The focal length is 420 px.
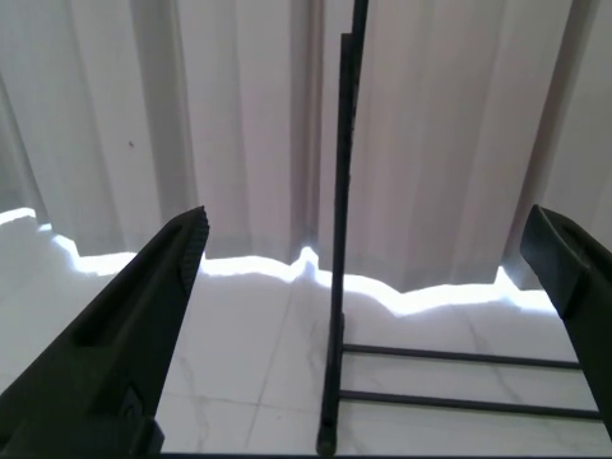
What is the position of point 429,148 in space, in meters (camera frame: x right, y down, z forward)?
(0.319, -0.210, 1.057)

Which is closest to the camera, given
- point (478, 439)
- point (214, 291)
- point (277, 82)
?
point (478, 439)

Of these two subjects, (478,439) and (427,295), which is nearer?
(478,439)

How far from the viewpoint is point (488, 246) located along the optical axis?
1.178 metres

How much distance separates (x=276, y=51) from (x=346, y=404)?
833mm

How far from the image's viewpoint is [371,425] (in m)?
0.865

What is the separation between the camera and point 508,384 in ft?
3.108

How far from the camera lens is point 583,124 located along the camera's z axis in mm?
980

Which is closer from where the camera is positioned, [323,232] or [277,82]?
[277,82]

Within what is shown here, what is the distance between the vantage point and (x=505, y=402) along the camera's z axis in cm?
90.9

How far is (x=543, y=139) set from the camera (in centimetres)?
102.4

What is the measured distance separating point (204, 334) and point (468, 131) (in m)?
0.849

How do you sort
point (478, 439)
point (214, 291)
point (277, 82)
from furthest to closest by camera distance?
point (214, 291) > point (277, 82) > point (478, 439)

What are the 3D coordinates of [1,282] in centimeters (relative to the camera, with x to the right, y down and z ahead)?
(-86.0, 15.0, 122.4)

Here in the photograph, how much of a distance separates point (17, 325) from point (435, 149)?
116.1 cm

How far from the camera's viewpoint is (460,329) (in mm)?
1095

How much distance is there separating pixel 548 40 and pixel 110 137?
1.128 m

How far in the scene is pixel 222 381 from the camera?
0.963 metres

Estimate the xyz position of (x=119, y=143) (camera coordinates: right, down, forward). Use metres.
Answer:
(-0.510, -0.236, 1.169)

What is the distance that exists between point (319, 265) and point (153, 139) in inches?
23.34

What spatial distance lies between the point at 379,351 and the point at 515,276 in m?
0.509

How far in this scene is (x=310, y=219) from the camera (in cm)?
124.9

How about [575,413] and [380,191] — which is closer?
[575,413]
